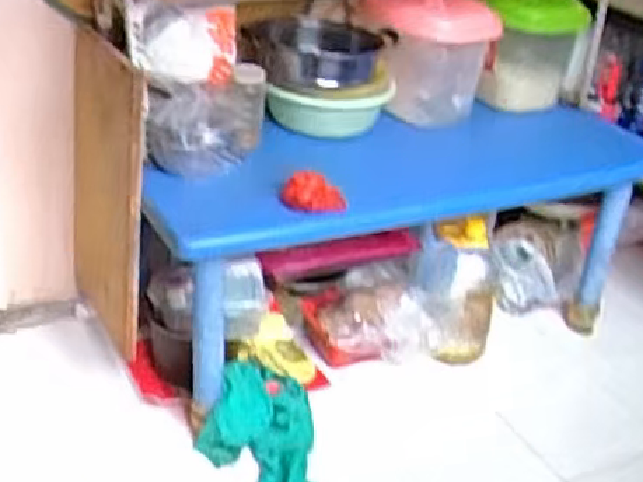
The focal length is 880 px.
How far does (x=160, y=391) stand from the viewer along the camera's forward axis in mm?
1867

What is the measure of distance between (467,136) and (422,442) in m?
0.688

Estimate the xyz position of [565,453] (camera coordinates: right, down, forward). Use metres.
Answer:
(0.495, 0.431, 1.801)

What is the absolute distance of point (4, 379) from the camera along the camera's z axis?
1.797 m

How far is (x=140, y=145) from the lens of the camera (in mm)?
1632

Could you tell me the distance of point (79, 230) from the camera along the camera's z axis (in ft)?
6.648

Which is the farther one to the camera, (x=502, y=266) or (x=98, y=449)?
(x=502, y=266)

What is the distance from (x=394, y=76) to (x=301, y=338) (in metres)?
0.635

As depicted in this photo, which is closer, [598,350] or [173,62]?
[173,62]

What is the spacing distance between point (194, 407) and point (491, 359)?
0.694 metres

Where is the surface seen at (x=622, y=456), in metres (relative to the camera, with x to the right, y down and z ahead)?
(0.615, 0.439, 1.811)

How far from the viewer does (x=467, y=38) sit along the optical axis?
187.9 centimetres

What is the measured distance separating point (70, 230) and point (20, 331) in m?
0.258

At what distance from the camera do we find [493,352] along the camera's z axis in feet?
6.748

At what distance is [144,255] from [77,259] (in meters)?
0.295

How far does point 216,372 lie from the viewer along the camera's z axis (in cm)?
172.8

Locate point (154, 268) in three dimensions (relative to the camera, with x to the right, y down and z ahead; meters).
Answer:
(-0.345, 0.057, 1.826)

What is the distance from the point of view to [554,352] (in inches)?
84.07

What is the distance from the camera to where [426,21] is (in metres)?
1.917

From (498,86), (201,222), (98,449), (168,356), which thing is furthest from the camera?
(498,86)

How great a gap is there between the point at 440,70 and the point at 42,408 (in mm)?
1061

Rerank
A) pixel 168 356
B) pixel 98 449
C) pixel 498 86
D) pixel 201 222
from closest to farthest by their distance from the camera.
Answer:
pixel 201 222
pixel 98 449
pixel 168 356
pixel 498 86

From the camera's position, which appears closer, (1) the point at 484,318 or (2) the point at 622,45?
(1) the point at 484,318
